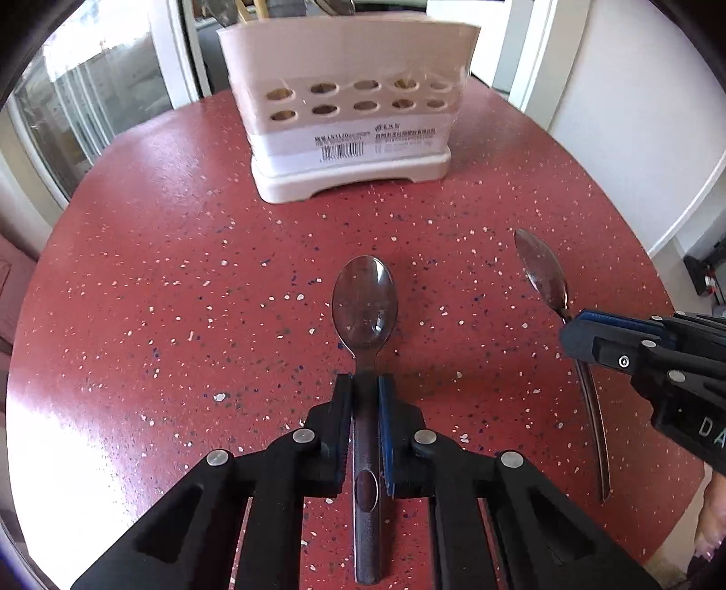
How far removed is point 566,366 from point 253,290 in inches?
8.68

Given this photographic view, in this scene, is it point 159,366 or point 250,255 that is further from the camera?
point 250,255

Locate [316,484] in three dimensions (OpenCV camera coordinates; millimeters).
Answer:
(-14, 48, 65)

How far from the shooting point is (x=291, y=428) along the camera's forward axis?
0.138 metres

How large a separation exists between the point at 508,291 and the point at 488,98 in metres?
0.403

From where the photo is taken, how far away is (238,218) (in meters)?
0.201

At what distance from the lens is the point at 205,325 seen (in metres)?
0.162

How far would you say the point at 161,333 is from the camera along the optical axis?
15.7 cm

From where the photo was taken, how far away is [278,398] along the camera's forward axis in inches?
5.71

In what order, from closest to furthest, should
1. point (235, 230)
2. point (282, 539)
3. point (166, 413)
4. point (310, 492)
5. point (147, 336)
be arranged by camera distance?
point (282, 539), point (310, 492), point (166, 413), point (147, 336), point (235, 230)

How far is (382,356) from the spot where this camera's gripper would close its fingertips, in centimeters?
2.9

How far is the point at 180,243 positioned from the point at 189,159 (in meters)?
0.145

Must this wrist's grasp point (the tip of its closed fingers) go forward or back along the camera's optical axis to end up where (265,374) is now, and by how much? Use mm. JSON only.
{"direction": "forward", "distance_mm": 20}

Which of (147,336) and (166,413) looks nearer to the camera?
(166,413)

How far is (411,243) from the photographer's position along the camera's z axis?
0.192 metres

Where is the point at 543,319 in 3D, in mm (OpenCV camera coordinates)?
(126, 7, 171)

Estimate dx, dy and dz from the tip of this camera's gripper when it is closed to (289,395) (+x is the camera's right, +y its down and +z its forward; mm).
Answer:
(-42, 12, 15)

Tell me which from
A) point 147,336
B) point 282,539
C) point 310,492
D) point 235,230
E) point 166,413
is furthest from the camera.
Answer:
point 235,230

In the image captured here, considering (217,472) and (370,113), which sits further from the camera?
(370,113)

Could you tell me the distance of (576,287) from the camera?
7.22 inches

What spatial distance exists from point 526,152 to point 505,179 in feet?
0.309

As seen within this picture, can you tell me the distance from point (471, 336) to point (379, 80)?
6.62 inches

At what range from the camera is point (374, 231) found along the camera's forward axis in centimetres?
19.6

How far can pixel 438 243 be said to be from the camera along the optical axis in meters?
0.194

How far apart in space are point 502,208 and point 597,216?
0.147 m

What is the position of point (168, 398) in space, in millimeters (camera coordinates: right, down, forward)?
(-126, 56, 139)

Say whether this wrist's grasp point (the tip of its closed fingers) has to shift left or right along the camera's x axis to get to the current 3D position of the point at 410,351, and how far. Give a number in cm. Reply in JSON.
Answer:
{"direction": "right", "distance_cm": 2.6}
